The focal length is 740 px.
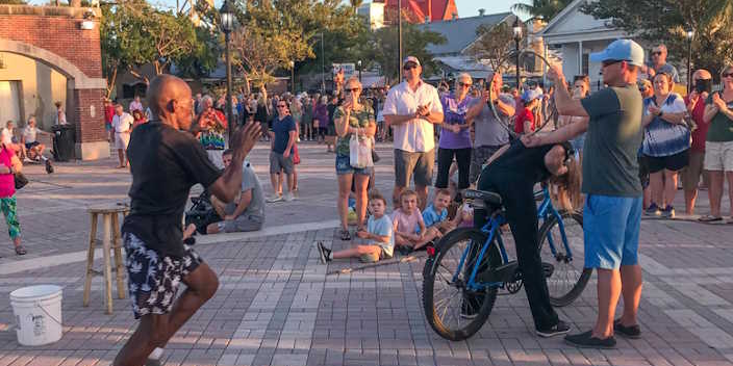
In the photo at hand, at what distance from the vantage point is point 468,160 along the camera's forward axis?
30.2 feet

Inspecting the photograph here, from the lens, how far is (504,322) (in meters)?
5.61

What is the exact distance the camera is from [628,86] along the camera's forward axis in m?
4.87

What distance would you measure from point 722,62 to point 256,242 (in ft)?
106

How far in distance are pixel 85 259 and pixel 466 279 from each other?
4.90 meters

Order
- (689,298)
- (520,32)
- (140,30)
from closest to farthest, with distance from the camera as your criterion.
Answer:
(689,298) → (520,32) → (140,30)

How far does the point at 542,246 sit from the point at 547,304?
29.0 inches

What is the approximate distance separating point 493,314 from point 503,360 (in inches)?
40.3

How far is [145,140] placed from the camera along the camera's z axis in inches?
147

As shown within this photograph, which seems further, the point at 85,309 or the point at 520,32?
the point at 520,32

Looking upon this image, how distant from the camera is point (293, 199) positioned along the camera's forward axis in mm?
12551

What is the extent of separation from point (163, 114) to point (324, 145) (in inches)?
822

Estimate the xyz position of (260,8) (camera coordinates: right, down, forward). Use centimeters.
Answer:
(-750, -1238, 5231)

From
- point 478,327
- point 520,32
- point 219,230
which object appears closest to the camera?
point 478,327

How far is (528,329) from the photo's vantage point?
214 inches

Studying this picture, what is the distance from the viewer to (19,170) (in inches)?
338

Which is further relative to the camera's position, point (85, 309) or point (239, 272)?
point (239, 272)

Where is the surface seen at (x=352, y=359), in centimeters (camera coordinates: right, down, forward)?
(-9, 116, 483)

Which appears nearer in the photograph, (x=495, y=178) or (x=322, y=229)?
(x=495, y=178)

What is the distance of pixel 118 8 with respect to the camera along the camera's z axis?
37.5 metres

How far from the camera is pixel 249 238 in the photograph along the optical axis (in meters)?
9.20

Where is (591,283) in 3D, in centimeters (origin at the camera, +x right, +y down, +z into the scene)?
(202, 90, 664)

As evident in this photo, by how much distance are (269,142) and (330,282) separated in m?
19.4
